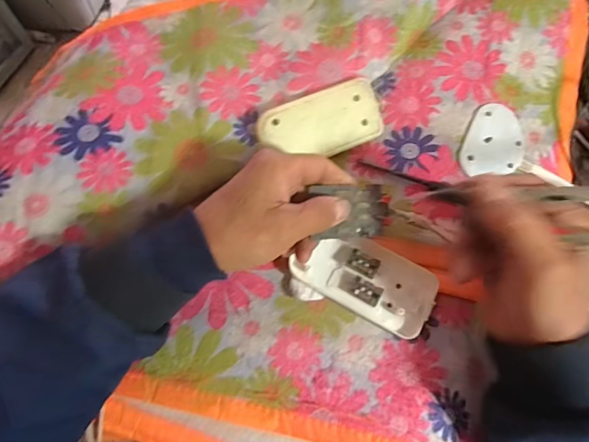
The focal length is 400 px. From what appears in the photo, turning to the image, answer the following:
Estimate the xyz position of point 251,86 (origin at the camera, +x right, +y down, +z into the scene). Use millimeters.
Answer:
(-40, -125, 366)

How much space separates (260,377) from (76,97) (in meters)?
0.281

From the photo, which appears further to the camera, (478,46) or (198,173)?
(478,46)

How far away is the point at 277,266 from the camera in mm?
338

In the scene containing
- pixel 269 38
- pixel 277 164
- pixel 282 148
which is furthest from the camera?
pixel 269 38

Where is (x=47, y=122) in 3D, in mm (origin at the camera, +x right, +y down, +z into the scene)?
(-207, -82, 330)

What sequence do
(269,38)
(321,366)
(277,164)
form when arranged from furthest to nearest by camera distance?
(269,38), (321,366), (277,164)

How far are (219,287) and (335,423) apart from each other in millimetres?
139

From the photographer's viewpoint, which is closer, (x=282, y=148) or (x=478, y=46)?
(x=282, y=148)

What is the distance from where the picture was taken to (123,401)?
0.296 m

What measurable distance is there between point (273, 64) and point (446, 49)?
0.578 ft

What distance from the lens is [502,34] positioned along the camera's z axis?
0.402 meters

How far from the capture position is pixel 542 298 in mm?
228

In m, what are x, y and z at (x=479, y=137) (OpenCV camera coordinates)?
(0.170, -0.077, 0.364)

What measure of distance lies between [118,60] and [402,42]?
0.268 meters

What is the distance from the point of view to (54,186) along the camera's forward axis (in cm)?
30.5

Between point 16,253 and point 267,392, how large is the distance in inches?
8.29

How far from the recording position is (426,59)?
39.6cm

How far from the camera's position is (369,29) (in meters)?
0.372

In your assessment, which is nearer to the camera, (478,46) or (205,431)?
(205,431)

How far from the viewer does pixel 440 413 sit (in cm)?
29.0

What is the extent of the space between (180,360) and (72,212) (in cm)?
14.1

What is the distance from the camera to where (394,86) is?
39.3 cm
